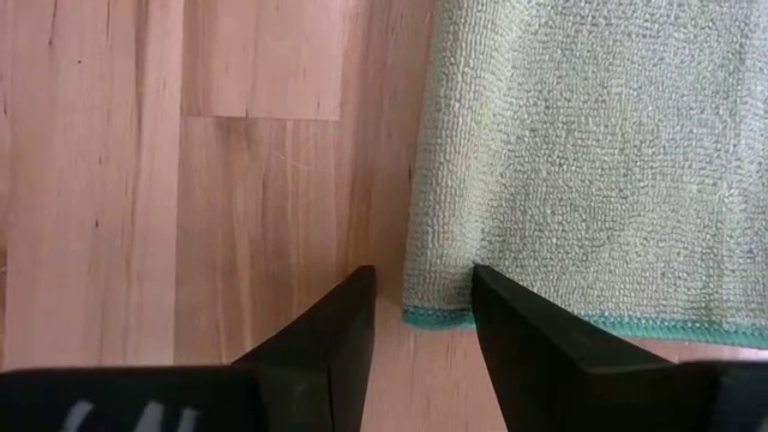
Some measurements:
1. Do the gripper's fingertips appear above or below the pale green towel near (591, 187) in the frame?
below
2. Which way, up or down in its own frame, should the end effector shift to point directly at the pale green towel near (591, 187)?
up
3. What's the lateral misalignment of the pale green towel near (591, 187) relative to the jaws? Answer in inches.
1.9 inches to the right
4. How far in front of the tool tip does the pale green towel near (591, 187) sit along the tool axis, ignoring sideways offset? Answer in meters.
0.016 meters
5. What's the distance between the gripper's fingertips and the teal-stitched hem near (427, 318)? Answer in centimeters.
0.9 centimeters
